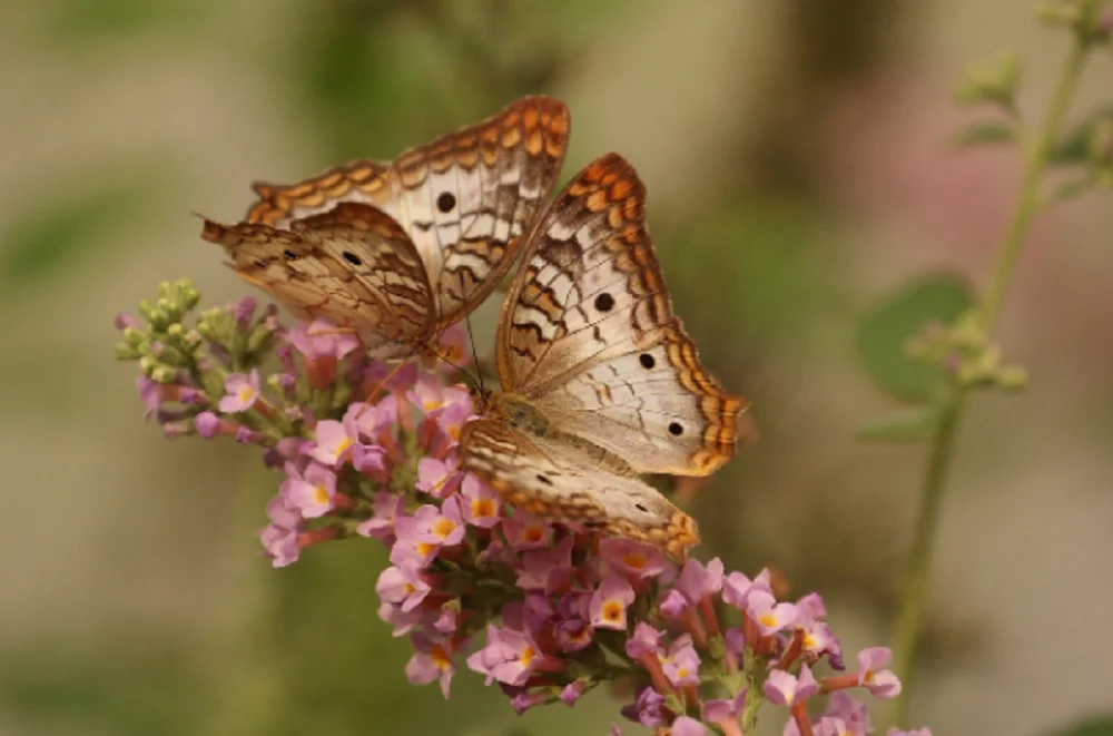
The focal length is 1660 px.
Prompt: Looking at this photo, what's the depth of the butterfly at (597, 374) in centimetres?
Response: 23.2 centimetres

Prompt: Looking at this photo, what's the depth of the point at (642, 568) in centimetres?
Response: 20.5 centimetres

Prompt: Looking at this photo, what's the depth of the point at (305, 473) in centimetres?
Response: 21.3 centimetres

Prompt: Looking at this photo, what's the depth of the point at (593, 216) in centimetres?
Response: 22.1 centimetres

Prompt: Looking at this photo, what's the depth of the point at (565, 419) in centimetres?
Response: 23.4 centimetres

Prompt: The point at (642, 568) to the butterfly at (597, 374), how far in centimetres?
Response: 3.6 centimetres

